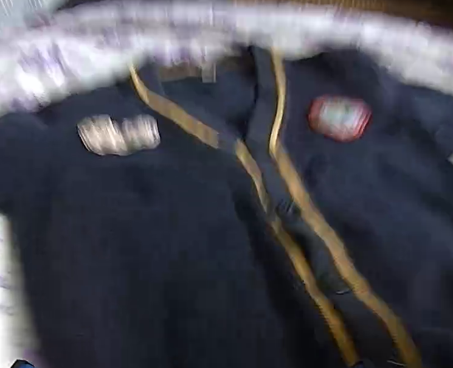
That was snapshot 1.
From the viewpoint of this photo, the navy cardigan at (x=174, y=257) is 20.2 centimeters away.
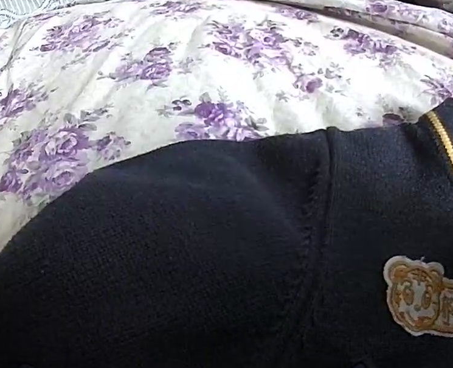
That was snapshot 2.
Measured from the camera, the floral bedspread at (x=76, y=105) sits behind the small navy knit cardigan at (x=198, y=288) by 10.9 centimeters.
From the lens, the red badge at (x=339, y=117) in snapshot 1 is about 31.3 centimeters away.
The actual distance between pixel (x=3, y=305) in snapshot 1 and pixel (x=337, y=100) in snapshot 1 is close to 31.1 centimeters.
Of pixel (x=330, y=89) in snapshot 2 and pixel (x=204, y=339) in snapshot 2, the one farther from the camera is pixel (x=330, y=89) in snapshot 2.
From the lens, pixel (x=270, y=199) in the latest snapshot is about 13.7 centimeters away.
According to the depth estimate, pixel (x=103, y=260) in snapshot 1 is 19.8 centimeters from the camera.
